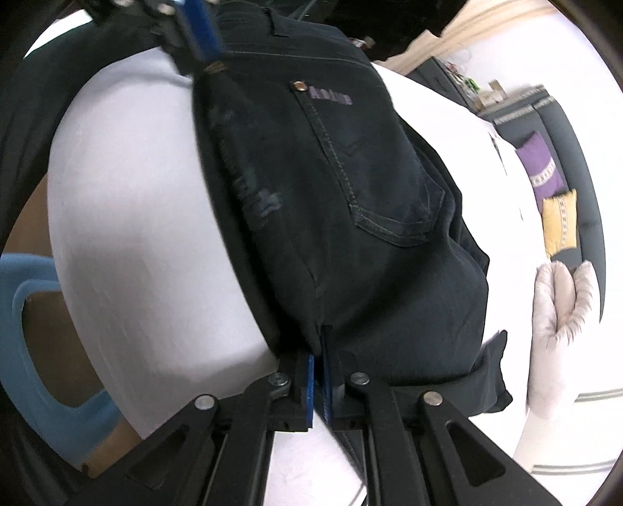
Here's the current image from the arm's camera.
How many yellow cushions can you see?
One
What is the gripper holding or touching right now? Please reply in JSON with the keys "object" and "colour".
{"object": "trousers", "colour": "black"}
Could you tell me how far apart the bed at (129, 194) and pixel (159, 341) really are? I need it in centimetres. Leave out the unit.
8.4
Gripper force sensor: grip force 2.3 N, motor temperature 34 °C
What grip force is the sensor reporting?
The sensor reports a grip force of 2.3 N.
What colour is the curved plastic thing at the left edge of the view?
Light blue
